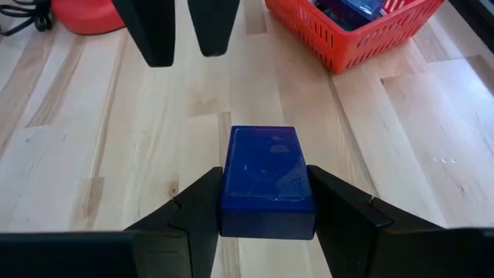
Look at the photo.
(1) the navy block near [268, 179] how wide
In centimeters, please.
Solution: The navy block near [268, 179]: about 3.2 centimeters.
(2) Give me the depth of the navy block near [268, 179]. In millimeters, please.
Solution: Roughly 95 millimeters from the viewpoint.
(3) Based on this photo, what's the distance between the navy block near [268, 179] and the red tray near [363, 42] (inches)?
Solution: Somewhere around 6.2 inches.
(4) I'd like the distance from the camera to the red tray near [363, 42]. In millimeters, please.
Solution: Close to 194 millimeters.
